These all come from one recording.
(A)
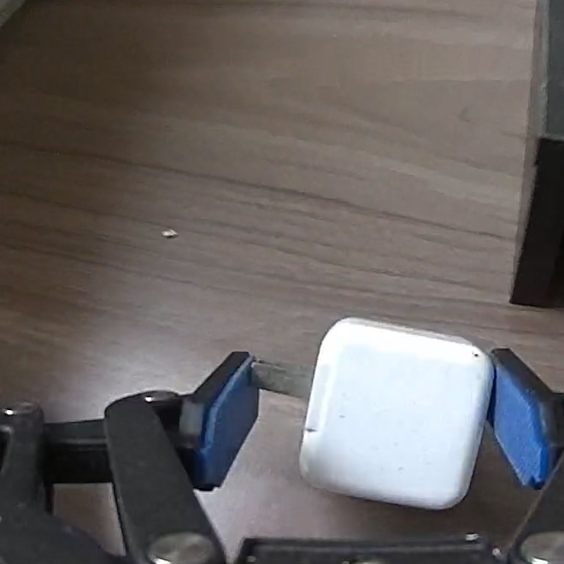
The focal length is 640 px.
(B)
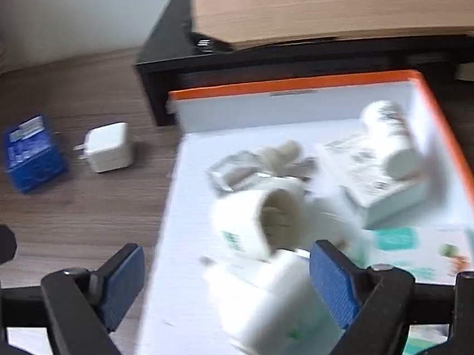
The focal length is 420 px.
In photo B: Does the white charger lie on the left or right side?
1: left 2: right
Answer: 1
